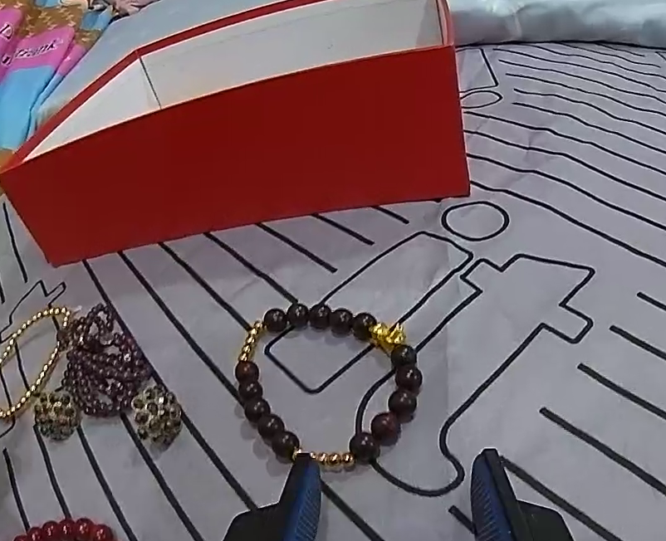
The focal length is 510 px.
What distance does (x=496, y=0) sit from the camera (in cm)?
32.5

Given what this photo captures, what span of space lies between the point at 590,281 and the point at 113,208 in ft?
0.69

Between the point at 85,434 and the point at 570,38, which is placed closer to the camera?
the point at 85,434

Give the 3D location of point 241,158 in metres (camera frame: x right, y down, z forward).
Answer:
(-0.038, -0.047, 0.208)

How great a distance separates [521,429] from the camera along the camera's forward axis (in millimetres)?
127

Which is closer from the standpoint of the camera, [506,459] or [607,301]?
[506,459]

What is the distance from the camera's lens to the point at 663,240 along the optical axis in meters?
0.16

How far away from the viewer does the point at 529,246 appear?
0.18 meters

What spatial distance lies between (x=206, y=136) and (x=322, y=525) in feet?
0.50

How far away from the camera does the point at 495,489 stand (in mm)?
95

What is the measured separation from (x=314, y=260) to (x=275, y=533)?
12.6cm

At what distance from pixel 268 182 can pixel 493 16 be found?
0.23 metres

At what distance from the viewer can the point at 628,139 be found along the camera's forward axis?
215mm

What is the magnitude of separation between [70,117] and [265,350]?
0.23 m

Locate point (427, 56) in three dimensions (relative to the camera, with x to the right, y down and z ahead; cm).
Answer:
(3.1, -7.7, 17.0)

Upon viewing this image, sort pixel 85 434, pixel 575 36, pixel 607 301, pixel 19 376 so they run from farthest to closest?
pixel 575 36, pixel 19 376, pixel 85 434, pixel 607 301

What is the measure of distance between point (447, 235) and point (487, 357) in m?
0.06

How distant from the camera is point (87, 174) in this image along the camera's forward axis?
21.9 cm

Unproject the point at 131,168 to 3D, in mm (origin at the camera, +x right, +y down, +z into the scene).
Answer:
(-90, -47, 215)

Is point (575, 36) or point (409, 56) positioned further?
point (575, 36)

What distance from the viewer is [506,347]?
14.8 centimetres

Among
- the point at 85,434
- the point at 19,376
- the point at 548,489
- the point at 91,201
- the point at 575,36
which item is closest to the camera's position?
the point at 548,489

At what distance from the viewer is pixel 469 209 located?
20.1cm
